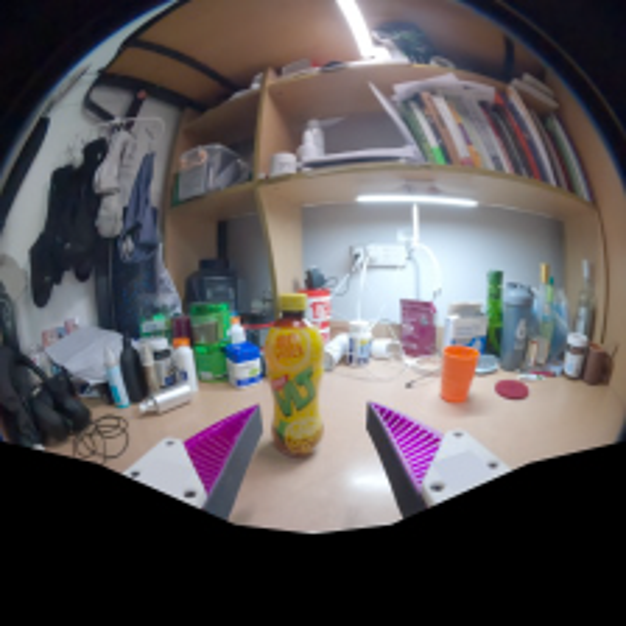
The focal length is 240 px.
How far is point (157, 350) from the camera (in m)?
0.422
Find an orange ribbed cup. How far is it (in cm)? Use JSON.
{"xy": [462, 373], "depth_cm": 36.5}
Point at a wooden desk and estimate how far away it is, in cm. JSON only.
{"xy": [322, 482], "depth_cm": 23.2}
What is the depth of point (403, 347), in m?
0.661
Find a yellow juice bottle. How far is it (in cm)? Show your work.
Pixel: (294, 387)
Edges: (269, 374), (319, 374)
Size in pixels = 319 - 269 = 50 px
Real size ≈ 5.5 cm
Distance = focal length × real size / size in pixels = 240 × 5.5 / 50 = 26.4 cm
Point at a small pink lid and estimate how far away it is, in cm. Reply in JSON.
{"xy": [512, 389], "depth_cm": 36.1}
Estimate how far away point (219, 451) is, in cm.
9.2
